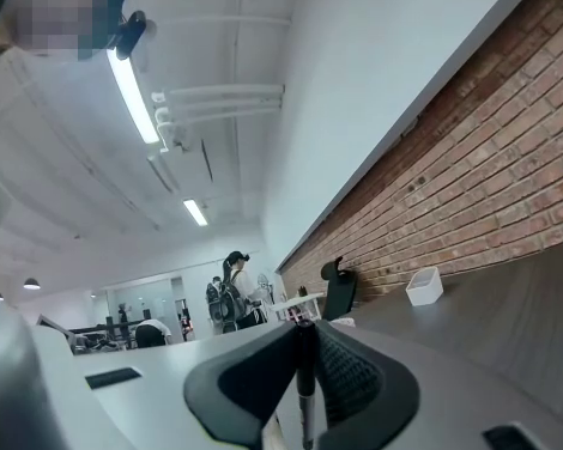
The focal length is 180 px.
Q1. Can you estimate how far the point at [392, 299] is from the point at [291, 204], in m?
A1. ~1.677 m

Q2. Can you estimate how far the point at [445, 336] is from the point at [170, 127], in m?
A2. ~2.699 m

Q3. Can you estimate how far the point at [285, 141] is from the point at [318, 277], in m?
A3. ~1.679 m

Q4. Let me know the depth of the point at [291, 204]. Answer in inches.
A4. ~86.2 in

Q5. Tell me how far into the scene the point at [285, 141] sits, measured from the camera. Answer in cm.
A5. ~196.3 cm

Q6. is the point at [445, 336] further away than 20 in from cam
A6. No

